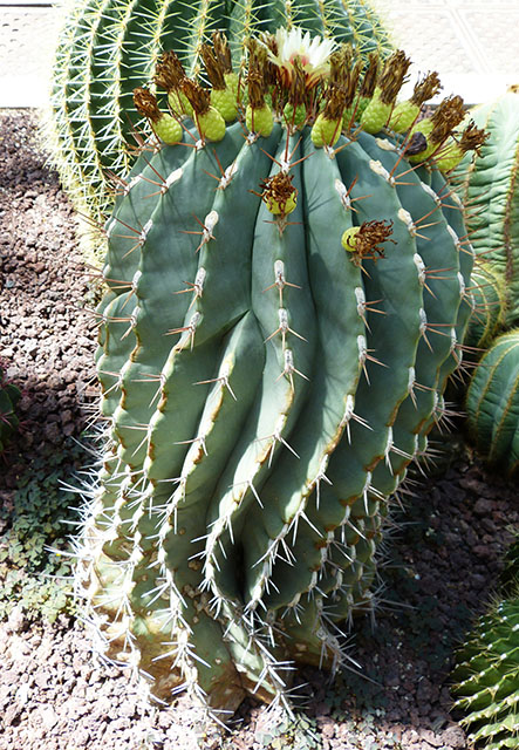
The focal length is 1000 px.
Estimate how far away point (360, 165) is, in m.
0.77
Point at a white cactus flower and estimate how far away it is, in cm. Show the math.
Pixel: (302, 52)
Edges: (275, 42), (328, 67)
Apparent span = √((328 − 275)² + (67 − 42)²) = 59 px
True span ≈ 4.5 cm
Distance = focal length × true span / apparent span = 1000 × 4.5 / 59 = 76.3 cm
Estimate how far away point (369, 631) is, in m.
1.04
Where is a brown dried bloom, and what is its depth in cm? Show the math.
Pixel: (394, 76)
Edges: (384, 103), (402, 50)
Apparent span = √((402 − 384)² + (103 − 50)²) = 56 px
True span ≈ 4.3 cm
Distance = focal length × true span / apparent span = 1000 × 4.3 / 56 = 76.8 cm
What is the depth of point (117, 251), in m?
0.85
